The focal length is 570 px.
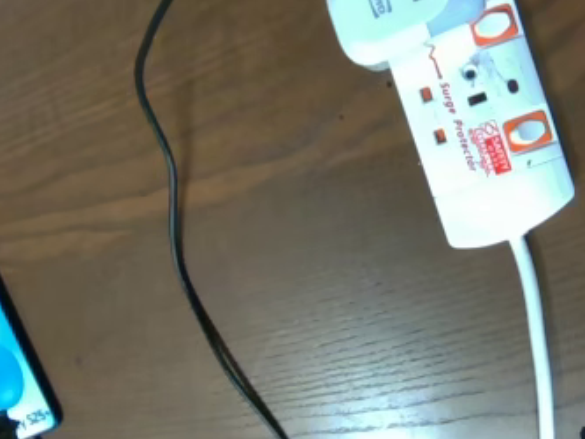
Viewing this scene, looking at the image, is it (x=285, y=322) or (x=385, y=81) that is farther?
(x=285, y=322)

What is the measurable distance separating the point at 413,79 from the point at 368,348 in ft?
0.516

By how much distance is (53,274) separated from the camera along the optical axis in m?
0.412

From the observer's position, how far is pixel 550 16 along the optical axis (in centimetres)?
29.0

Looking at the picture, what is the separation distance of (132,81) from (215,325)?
0.551 feet

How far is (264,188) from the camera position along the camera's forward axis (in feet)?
1.152

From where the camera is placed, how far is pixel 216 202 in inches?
14.27

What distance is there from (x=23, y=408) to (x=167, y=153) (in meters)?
0.233

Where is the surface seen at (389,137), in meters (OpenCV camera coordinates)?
(0.054, -0.046, 0.323)

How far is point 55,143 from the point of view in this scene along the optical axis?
39.8cm

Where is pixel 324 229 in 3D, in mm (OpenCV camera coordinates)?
(19, 6, 341)

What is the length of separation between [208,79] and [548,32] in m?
0.193

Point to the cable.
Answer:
(178, 260)

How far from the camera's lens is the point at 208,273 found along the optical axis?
370 mm

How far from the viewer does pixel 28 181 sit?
16.10 inches

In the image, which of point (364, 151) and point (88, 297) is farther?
point (88, 297)

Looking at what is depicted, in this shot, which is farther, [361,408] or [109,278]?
[109,278]

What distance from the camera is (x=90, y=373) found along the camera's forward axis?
412 mm

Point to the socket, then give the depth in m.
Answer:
(478, 102), 0.282 m
